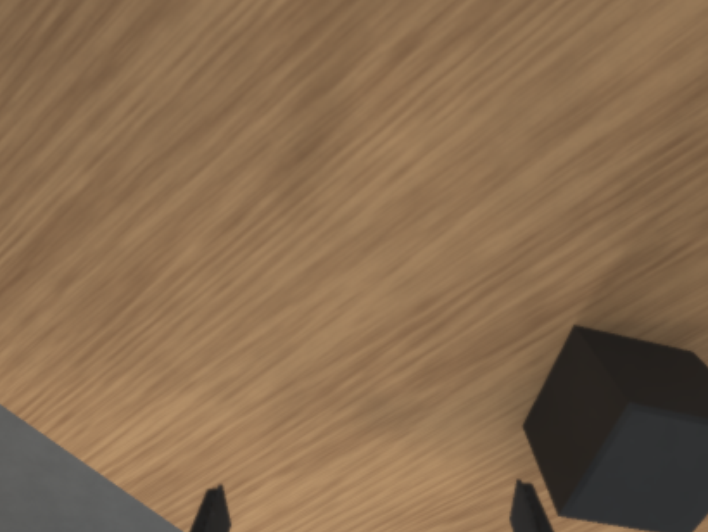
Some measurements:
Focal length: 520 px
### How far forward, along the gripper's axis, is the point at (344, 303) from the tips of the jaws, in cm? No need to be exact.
Approximately 4 centimetres.

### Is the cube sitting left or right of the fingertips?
Right.

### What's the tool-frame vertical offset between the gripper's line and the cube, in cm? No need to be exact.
Up: 2 centimetres.

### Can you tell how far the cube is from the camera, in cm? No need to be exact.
Approximately 13 centimetres.

